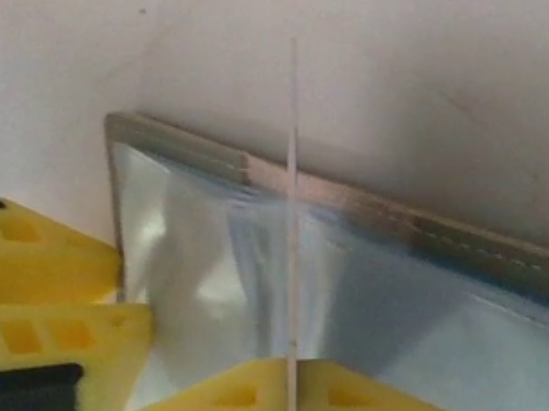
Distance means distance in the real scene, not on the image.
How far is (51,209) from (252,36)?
11.3cm

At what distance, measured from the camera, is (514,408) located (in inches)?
4.76

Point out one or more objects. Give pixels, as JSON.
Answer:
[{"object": "thin card", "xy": [293, 218]}]

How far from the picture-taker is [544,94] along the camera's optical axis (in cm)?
10.9

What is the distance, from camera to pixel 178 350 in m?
0.184

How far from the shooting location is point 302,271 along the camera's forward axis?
0.491ft

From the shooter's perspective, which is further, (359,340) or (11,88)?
(11,88)

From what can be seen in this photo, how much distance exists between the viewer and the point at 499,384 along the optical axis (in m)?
0.122

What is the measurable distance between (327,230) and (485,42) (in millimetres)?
50

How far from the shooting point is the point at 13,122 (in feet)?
0.798

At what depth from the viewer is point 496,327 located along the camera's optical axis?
0.395 feet

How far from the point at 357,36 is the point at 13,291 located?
113 millimetres

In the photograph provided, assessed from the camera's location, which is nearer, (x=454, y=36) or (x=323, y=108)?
(x=454, y=36)

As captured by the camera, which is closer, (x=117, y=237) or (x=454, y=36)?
(x=454, y=36)

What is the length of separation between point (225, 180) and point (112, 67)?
0.181 ft

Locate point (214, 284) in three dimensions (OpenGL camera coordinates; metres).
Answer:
(-0.014, -0.018, -0.168)

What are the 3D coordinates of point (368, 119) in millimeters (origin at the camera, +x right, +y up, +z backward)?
(18, 17, -135)

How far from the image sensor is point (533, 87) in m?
0.110
